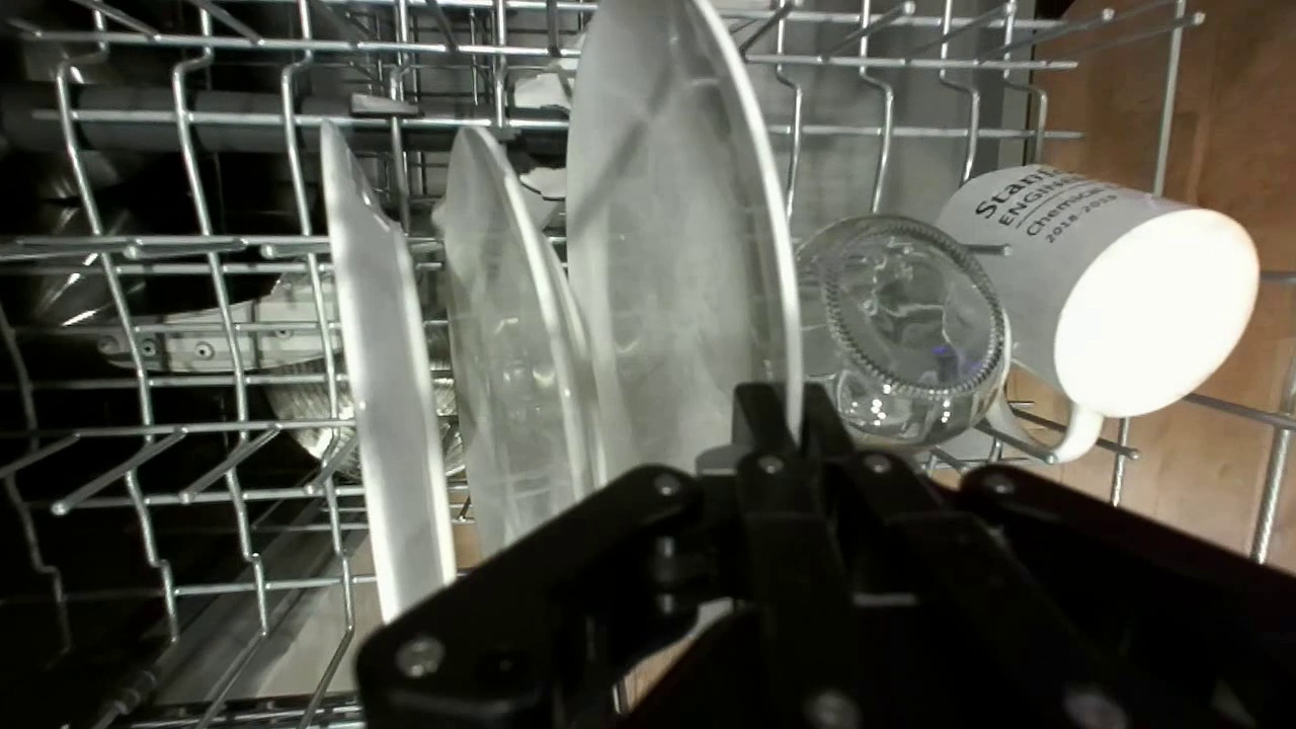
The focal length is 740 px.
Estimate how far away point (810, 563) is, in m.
0.095
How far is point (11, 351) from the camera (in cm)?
31.9
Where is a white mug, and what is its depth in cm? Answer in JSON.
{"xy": [1127, 276], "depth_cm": 26.1}
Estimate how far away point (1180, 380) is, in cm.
28.4
